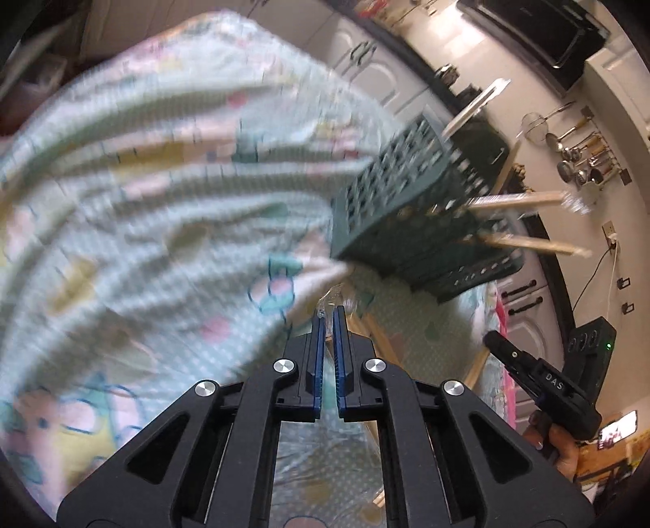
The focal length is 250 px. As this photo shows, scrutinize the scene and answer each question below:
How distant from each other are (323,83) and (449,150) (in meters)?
0.356

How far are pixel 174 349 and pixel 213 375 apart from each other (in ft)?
0.079

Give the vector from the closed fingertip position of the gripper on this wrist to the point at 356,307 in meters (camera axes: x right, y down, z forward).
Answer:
(0.025, 0.002, 0.058)

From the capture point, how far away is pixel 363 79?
0.877 meters

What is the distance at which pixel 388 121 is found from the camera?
0.464 metres

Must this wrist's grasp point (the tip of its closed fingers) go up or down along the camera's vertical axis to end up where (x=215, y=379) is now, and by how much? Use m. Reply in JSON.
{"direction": "down", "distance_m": 0.022}

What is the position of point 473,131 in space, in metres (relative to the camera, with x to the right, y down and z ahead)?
(0.123, -0.106, 0.162)

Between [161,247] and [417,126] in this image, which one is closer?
[161,247]

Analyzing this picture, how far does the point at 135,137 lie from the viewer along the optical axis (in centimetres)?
12.4

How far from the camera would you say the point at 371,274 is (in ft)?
0.706

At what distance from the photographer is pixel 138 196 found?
117 mm

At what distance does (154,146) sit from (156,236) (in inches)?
2.82

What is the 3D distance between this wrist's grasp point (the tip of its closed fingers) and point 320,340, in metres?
0.029

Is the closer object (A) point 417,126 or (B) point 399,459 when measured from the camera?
(B) point 399,459

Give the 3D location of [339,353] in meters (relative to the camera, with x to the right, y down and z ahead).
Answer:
(0.006, 0.036, 0.091)

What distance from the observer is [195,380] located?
3.80 inches

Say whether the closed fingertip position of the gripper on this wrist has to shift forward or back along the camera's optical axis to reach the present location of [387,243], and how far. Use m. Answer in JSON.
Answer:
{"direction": "forward", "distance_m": 0.057}

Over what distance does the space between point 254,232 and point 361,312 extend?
3.92 inches

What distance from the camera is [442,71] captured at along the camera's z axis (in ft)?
2.840

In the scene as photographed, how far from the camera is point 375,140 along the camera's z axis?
1.179 feet

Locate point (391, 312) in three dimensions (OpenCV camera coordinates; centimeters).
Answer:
(5.9, 4.7, 21.3)

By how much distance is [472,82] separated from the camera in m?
0.951

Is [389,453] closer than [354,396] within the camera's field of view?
Yes

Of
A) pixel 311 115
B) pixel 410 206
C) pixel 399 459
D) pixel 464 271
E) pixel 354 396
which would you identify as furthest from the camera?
pixel 311 115

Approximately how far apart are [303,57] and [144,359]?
54.3cm

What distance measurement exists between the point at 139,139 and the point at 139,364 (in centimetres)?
14.6

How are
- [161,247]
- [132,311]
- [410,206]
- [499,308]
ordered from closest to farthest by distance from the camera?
[132,311], [161,247], [410,206], [499,308]
